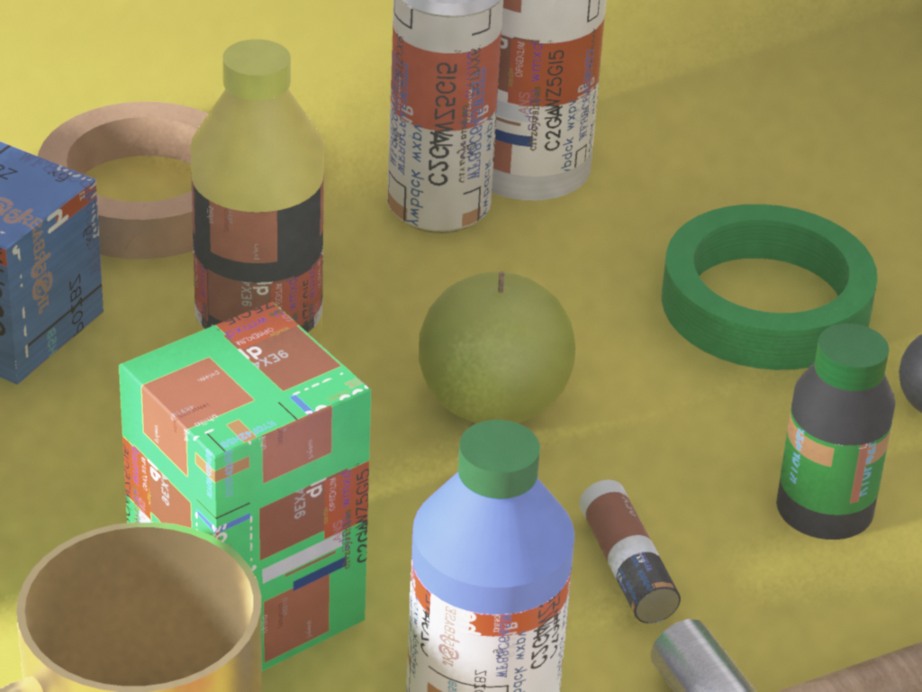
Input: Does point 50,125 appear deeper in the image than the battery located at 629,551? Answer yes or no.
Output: Yes
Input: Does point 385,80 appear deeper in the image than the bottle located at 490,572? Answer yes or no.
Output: Yes
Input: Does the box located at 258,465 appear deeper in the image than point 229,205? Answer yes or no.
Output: No
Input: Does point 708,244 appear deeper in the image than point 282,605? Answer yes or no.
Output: Yes
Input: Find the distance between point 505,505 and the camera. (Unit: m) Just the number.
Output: 0.940
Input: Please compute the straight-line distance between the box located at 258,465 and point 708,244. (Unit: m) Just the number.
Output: 0.365
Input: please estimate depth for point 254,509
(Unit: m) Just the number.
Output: 0.981
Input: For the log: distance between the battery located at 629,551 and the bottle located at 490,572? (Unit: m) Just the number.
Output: 0.147
